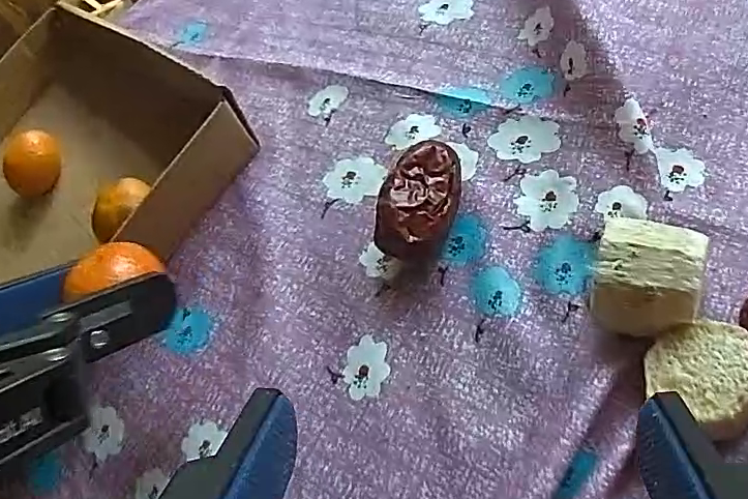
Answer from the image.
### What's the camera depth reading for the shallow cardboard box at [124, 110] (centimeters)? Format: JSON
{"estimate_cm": 30.5}

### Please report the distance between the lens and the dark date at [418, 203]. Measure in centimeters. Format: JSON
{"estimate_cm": 20.8}

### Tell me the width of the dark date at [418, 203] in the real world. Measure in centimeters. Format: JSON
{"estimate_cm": 2.7}

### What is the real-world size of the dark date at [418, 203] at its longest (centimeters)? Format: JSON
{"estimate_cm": 4.3}

